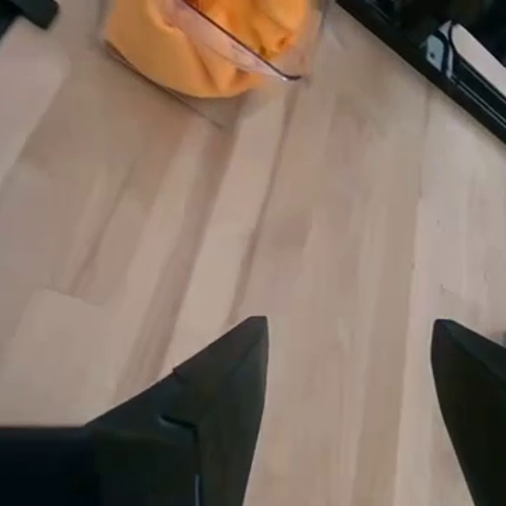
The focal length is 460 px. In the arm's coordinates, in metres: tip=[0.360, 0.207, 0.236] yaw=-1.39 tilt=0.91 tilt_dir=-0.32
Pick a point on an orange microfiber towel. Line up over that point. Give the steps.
Orange microfiber towel: pixel (182, 63)
Going straight down, the gripper lands at: (131, 408)
Error right in the picture ~ -0.010 m, after correcting for the viewing angle (in raw pixels, the point is right of the landing spot)
Error up in the picture ~ 0.250 m
Picture right, in the arm's axes = (cos(yaw), sin(yaw)) = (cos(-1.39), sin(-1.39)) = (0.180, -0.984)
Picture up, in the arm's axes = (-sin(yaw), cos(yaw)) = (0.984, 0.180)
Move = error right * picture right + error up * picture up = -0.010 * (0.180, -0.984) + 0.250 * (0.984, 0.180) = (0.244, 0.055) m
New position = tip + move = (0.360, 0.207) + (0.244, 0.055) = (0.604, 0.262) m
Distance to move = sqrt(0.244**2 + 0.055**2) = 0.250 m
Lined up to begin with (within 0.02 m)? 0.250 >= 0.02, so no
